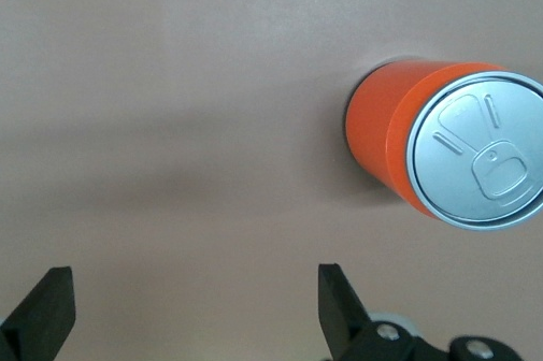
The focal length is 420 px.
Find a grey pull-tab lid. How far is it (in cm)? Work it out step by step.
Position in the image: (485, 160)
Edge pixels: (486, 72), (486, 228)
Size in the image = 228 − 72 = 156 px
Actual size ≈ 16.2 cm
Depth = focal length × actual size ÷ size in the image = 420 × 16.2 ÷ 156 = 43.6 cm
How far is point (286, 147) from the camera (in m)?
0.626
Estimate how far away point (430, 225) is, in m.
0.641
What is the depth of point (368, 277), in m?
0.658
